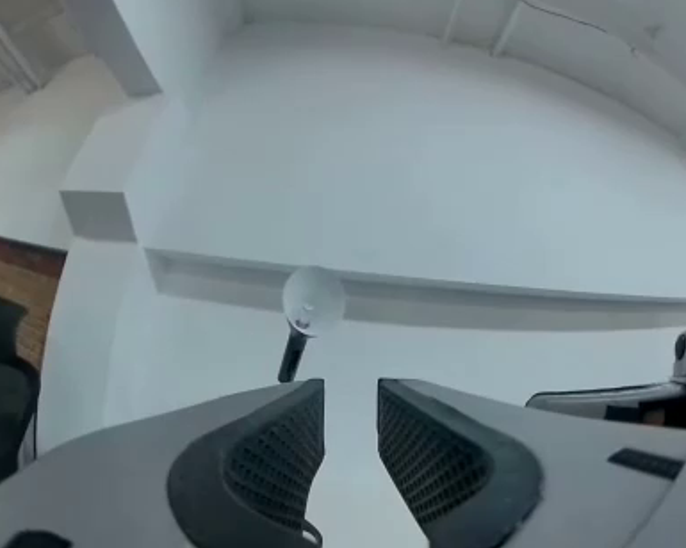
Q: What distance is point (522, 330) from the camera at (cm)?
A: 99.4
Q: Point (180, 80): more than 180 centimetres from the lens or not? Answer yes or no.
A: no
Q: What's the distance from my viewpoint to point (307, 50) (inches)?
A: 47.2
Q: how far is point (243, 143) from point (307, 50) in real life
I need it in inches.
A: 29.6
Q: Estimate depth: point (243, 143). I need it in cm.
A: 101.2
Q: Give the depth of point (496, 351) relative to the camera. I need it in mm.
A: 972
